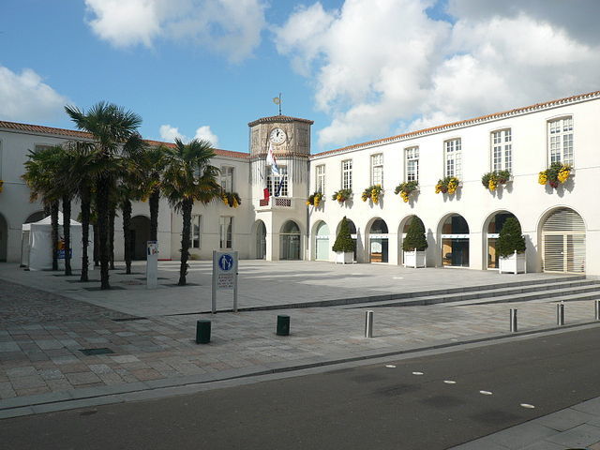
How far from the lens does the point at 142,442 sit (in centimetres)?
482

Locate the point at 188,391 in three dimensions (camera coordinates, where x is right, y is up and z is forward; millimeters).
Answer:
(-1399, -2095, 6621)

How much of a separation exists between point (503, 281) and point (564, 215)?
6775 mm

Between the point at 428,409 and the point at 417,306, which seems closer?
the point at 428,409

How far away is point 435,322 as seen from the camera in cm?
1254

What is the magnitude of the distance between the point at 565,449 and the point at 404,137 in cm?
2849

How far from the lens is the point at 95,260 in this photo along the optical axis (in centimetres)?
2747

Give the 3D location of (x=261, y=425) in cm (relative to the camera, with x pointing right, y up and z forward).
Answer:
(-40, -203, 534)

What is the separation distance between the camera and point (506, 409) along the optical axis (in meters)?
5.96

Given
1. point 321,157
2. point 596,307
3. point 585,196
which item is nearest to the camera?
point 596,307

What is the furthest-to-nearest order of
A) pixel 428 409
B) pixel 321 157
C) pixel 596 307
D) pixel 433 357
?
1. pixel 321 157
2. pixel 596 307
3. pixel 433 357
4. pixel 428 409

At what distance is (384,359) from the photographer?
8758 millimetres

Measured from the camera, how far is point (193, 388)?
676 centimetres

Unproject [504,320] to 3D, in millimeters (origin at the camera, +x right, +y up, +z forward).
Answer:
(5174, -2403, 13281)

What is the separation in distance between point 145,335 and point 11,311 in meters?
4.43

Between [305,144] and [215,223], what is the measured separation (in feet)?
29.1

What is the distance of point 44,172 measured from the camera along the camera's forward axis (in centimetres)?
2261

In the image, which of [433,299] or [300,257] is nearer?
[433,299]

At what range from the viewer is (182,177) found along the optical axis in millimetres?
18969

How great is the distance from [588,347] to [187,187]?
1358 cm

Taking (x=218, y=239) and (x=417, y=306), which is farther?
(x=218, y=239)

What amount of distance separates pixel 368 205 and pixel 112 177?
20054 mm

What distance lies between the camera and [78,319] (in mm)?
11531
